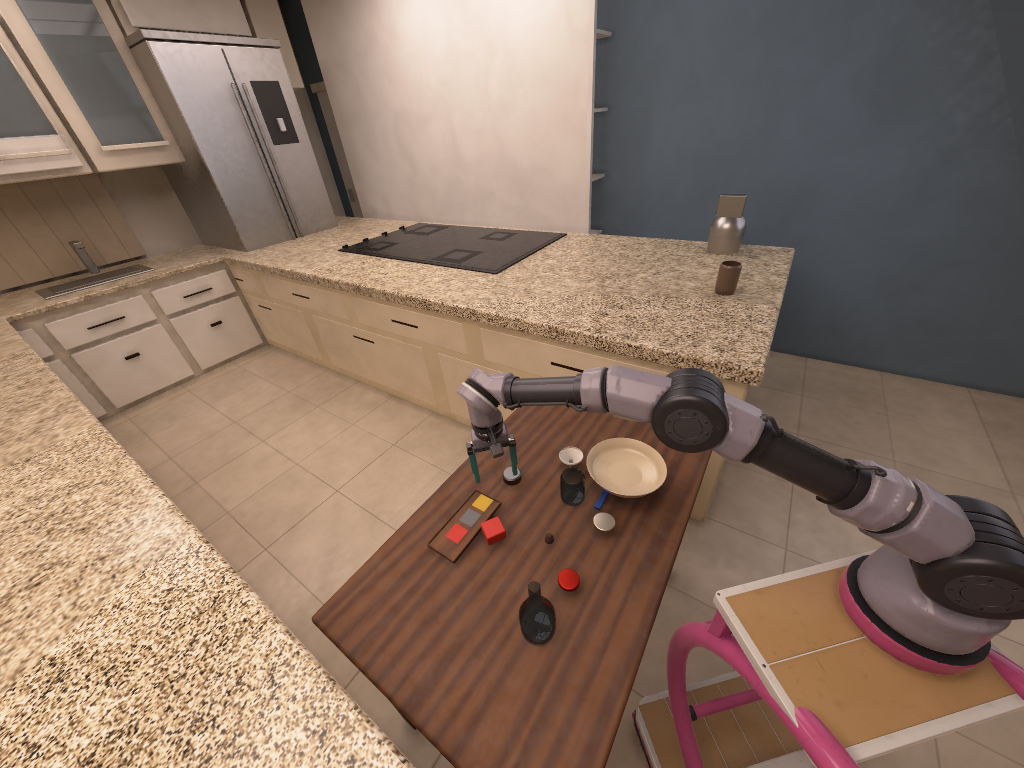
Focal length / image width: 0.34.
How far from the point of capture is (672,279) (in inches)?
83.17

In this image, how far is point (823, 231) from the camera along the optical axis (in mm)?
2589

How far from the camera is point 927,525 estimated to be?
0.516m

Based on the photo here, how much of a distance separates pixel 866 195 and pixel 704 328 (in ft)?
6.061

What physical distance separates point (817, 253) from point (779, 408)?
113.3cm

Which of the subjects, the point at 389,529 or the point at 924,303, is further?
the point at 924,303

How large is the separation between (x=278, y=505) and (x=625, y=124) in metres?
3.592

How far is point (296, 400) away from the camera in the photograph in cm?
317.2

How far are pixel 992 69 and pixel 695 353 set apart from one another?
2283mm

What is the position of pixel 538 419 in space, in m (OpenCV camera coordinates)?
(0.101, 0.136, 1.454)

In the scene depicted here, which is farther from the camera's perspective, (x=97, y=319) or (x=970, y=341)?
(x=97, y=319)

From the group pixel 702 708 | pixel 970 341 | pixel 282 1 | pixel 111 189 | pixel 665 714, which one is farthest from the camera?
pixel 282 1

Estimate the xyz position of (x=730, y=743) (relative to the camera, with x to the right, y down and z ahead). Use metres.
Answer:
(0.652, 1.073, 1.134)

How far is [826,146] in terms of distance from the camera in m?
2.373

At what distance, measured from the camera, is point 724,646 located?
726 millimetres

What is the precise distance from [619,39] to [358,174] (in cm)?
296.4

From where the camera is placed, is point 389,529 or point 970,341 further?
point 970,341

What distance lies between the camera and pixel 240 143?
10.775 ft

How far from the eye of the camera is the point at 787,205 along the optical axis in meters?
2.624

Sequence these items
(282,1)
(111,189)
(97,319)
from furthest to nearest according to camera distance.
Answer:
(282,1) > (111,189) > (97,319)

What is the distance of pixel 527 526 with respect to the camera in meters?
1.079

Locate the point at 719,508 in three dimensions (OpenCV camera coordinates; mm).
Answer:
(1091, 655, 1998)

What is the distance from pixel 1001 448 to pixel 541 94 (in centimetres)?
363.5
